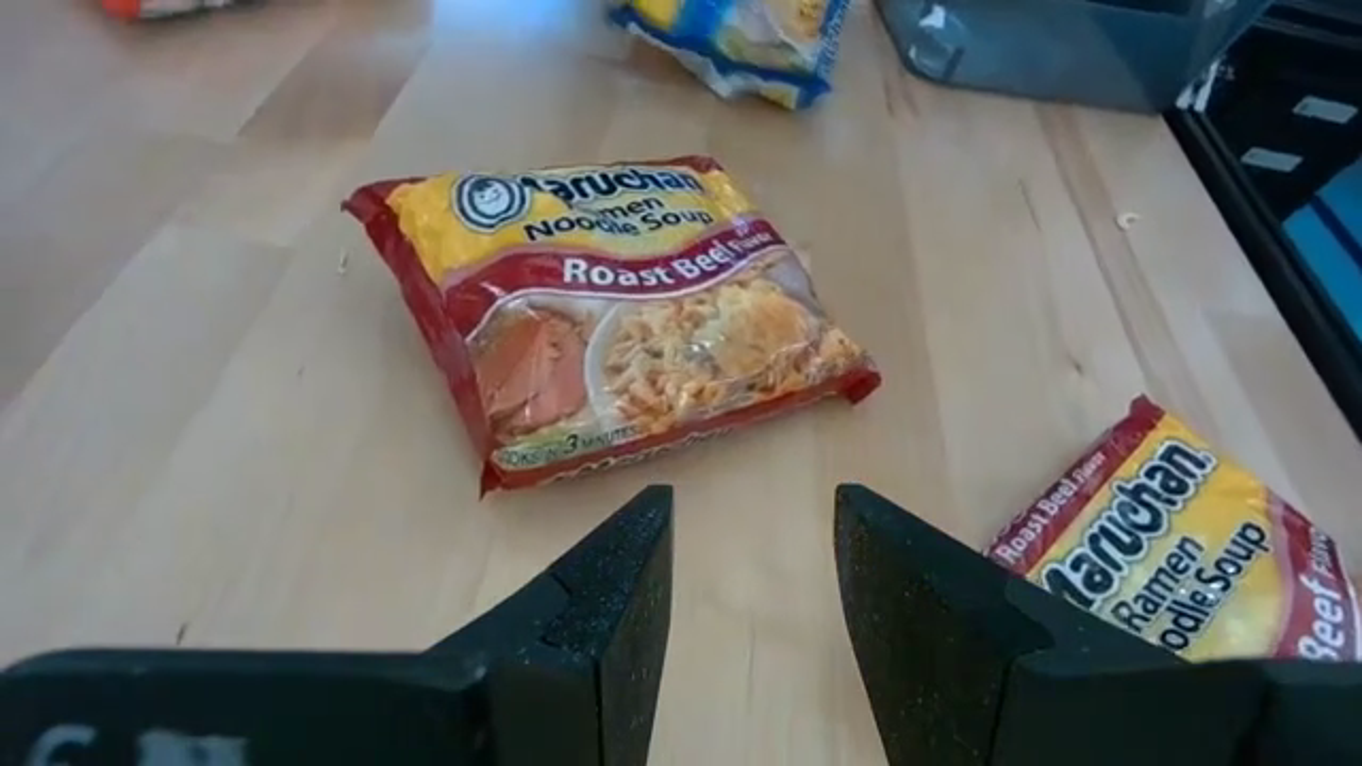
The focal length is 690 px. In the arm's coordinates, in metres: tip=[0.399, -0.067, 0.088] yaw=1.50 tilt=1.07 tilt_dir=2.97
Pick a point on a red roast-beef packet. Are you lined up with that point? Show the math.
Red roast-beef packet: at (618, 320)
Going straight down, the gripper lands at: (658, 692)
Offset right in the image: about -0.021 m
Offset up in the image: about 0.088 m
Image right, in the arm's axes = (cos(yaw), sin(yaw)) = (cos(1.50), sin(1.50)) = (0.071, 0.997)
Image up, in the arm's axes = (-sin(yaw), cos(yaw)) = (-0.997, 0.071)
Move = offset right * image right + offset up * image up = -0.021 * (0.071, 0.997) + 0.088 * (-0.997, 0.071) = (-0.089, -0.015) m
Goal = tip + move = (0.399, -0.067) + (-0.089, -0.015) = (0.310, -0.082) m
Distance to move = sqrt((-0.089)^2 + (-0.015)^2) = 0.090 m
Lined up (within 0.02 m)? 0.090 >= 0.02, so no
